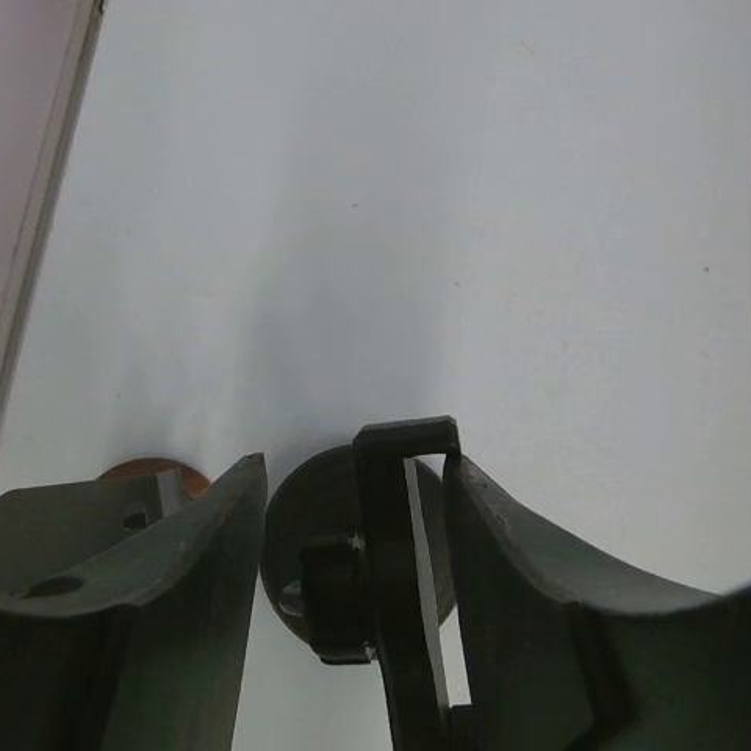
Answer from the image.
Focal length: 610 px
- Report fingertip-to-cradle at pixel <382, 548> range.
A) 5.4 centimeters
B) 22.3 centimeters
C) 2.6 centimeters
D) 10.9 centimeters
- C
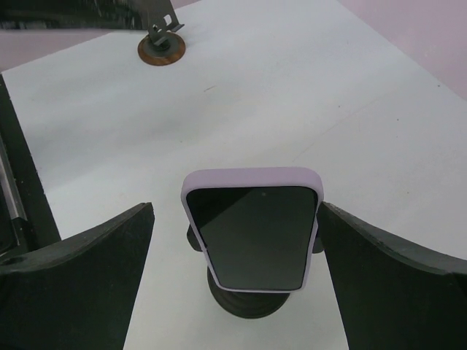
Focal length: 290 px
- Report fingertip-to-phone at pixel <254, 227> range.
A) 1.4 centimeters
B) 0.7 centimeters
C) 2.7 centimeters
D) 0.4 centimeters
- C
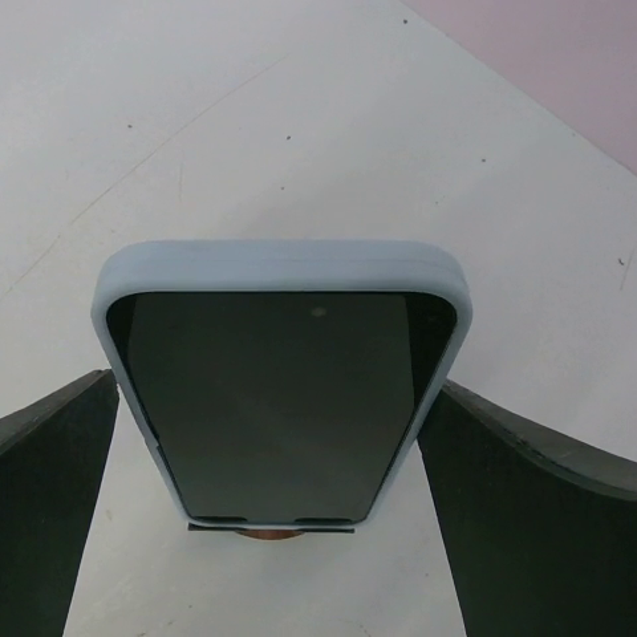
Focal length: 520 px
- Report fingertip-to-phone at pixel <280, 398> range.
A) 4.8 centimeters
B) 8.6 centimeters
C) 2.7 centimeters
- C
